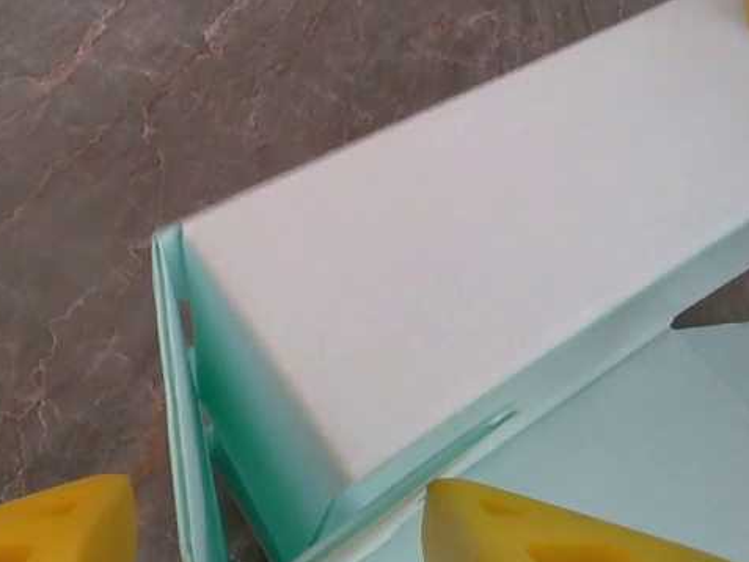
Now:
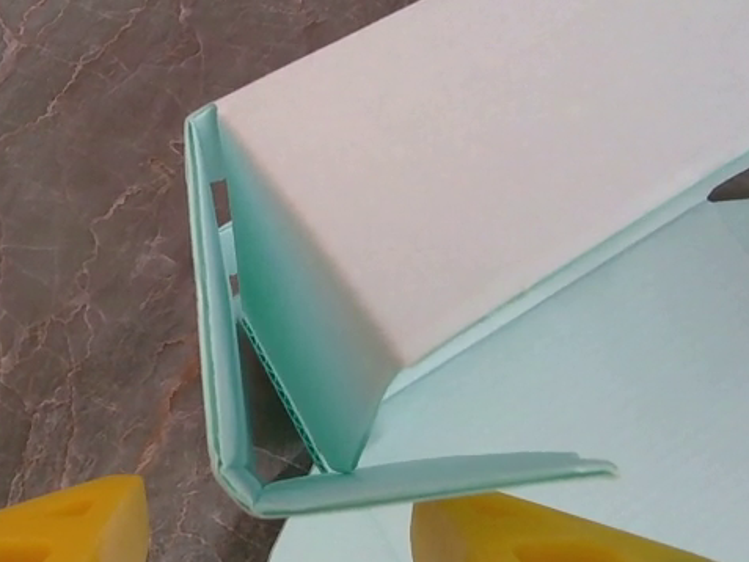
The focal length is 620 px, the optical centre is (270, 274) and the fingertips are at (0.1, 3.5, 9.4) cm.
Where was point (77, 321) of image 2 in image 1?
[31, 417]
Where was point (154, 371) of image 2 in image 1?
[106, 468]
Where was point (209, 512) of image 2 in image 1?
out of view
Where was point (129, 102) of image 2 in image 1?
[92, 210]
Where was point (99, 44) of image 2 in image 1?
[67, 156]
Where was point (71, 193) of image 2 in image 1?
[32, 293]
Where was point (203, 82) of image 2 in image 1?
[162, 193]
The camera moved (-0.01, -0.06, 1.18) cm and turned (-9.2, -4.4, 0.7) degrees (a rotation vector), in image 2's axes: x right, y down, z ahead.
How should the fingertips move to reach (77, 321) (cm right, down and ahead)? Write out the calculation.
Same point in image 1: (31, 417)
Lens distortion: small, but the shift is too small to rely on once the turn is undone
Estimated depth ~ 17.2 cm
Right of the camera = (x - centre x) * depth / focal length = (77 - 270) * 17.2 / 620 = -5.4 cm
Down from the camera = (y - centre y) * depth / focal length = (321 - 274) * 17.2 / 620 = 1.3 cm
From the fingertips = (right, down, depth) - fingertips = (-5.4, 1.3, 17.2) - (0.1, 3.5, 9.4) = (-5.5, -2.2, 7.8) cm
Would closing now pinch that exact spot? no
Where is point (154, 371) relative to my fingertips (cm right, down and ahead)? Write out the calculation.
Same point in image 1: (106, 468)
Lens distortion: small
Corrected for the turn = (106, 468) rotated by (9.2, 4.4, -0.7) degrees = (163, 362)
Shift in x = 163 - 154 = 9 px, too small to triangulate
Estimated depth ~ 17.0 cm
Right of the camera = (x - centre x) * depth / focal length = (154 - 270) * 17.0 / 620 = -3.2 cm
Down from the camera = (y - centre y) * depth / focal length = (371 - 274) * 17.0 / 620 = 2.7 cm
From the fingertips = (right, down, depth) - fingertips = (-3.2, 2.7, 17.0) - (0.1, 3.5, 9.4) = (-3.3, -0.8, 7.6) cm
Would closing now pinch that exact spot? no
